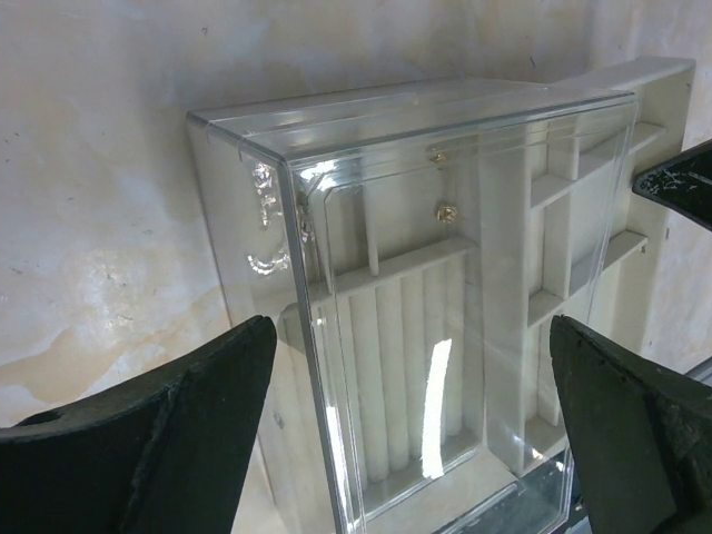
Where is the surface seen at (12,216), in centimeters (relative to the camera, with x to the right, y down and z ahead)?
(-11.8, -1.8, 18.0)

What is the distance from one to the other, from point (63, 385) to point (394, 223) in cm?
15.2

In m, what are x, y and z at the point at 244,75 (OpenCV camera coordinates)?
(-0.044, -0.077, 0.199)

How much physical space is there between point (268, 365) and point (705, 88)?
427 millimetres

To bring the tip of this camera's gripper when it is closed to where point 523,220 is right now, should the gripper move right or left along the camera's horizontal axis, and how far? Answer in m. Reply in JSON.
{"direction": "right", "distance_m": 0.064}

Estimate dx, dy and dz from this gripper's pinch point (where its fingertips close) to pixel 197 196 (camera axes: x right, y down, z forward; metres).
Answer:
(-0.082, -0.049, 0.059)

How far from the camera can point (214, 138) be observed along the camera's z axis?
0.570 feet

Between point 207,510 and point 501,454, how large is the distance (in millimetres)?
222

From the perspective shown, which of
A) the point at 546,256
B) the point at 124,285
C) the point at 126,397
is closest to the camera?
the point at 126,397

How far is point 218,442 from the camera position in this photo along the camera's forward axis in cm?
11.0

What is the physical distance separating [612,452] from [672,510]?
0.078ft

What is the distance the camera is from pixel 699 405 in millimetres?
75

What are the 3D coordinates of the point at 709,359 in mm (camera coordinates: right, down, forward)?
(481, 127, 600)

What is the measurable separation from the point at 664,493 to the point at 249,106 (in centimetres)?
18.3

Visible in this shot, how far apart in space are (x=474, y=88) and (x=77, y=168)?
16.9 centimetres

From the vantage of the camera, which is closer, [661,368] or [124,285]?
[661,368]

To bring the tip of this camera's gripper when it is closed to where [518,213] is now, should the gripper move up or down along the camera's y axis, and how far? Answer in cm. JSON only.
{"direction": "up", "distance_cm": 4.5}

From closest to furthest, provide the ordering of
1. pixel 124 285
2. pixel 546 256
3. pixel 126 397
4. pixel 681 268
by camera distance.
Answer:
pixel 126 397
pixel 124 285
pixel 546 256
pixel 681 268

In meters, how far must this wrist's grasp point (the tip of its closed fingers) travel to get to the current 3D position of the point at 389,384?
0.104

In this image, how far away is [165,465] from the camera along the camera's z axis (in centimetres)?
8.7

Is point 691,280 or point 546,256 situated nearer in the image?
point 546,256

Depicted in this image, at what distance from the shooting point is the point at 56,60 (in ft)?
0.558

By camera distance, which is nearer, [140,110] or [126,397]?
[126,397]

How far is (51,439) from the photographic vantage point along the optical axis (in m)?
0.062

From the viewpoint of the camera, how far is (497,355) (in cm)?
25.7

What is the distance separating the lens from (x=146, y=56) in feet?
0.594

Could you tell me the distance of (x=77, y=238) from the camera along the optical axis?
7.55 inches
